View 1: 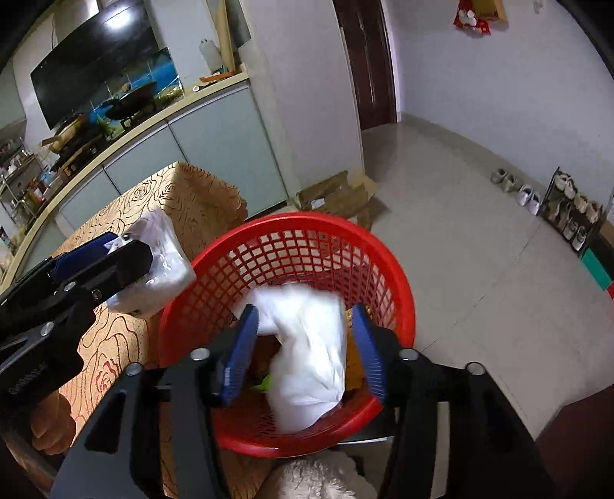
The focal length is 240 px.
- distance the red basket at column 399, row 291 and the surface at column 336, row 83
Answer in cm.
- 84.3 centimeters
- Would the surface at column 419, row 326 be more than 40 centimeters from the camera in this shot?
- yes
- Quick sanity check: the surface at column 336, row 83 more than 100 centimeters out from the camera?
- no
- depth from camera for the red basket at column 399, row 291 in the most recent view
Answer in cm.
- 14.8 centimeters
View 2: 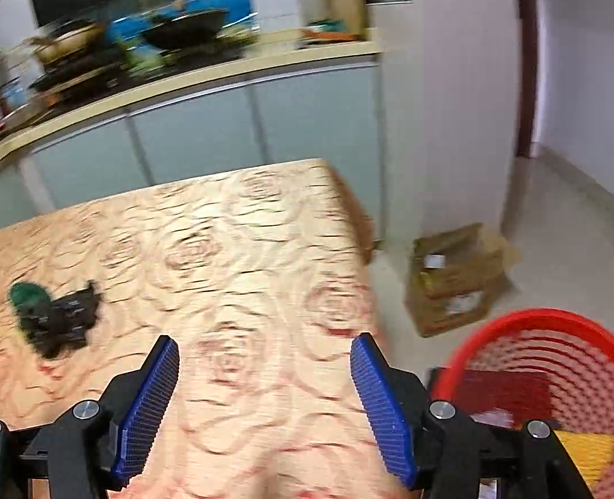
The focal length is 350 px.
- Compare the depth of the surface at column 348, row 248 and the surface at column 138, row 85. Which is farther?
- the surface at column 138, row 85
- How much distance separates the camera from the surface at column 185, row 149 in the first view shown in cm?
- 86.3 centimeters
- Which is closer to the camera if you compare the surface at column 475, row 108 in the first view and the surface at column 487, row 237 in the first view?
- the surface at column 487, row 237 in the first view
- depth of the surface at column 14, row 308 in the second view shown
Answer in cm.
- 24.5 centimeters
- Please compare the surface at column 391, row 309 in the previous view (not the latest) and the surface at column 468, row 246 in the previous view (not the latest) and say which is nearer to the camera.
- the surface at column 391, row 309 in the previous view (not the latest)
